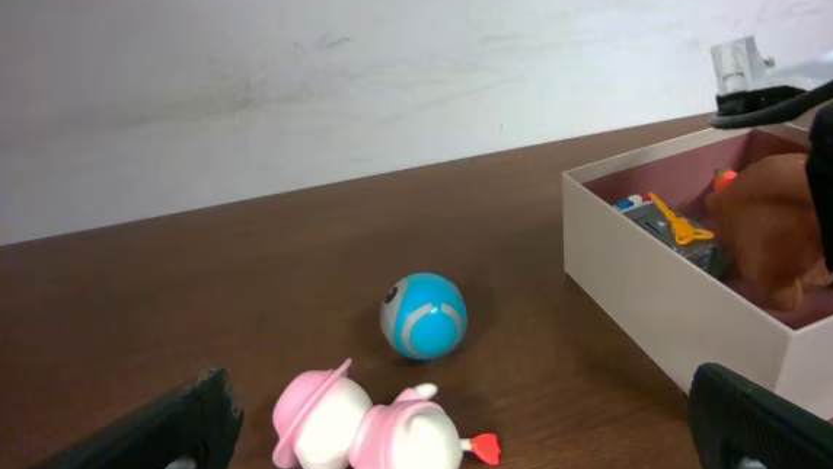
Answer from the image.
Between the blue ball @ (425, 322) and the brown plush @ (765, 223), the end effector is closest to the blue ball.
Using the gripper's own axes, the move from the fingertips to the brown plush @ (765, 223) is 20.0 cm right, 6.6 cm down and 21.3 cm forward.
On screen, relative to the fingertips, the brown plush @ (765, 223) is higher.
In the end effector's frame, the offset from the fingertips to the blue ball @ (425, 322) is 2.6 cm left, 11.7 cm down and 17.3 cm forward.
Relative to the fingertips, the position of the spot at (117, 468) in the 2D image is lower.
